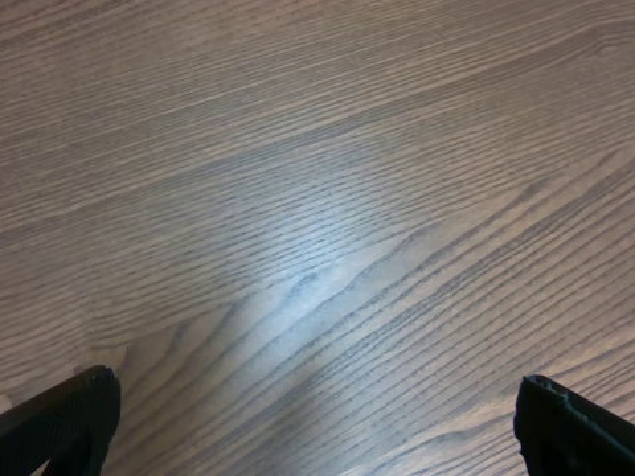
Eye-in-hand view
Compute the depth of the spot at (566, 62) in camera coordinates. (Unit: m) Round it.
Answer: 0.34 meters.
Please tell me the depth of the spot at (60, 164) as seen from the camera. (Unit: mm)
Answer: 268 millimeters.
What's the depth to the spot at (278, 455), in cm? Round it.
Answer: 25 centimeters.
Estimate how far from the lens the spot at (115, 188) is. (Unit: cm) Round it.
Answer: 27 centimeters.
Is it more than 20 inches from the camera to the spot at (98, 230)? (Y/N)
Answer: N.
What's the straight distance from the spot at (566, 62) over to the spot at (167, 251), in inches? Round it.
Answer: 13 inches.
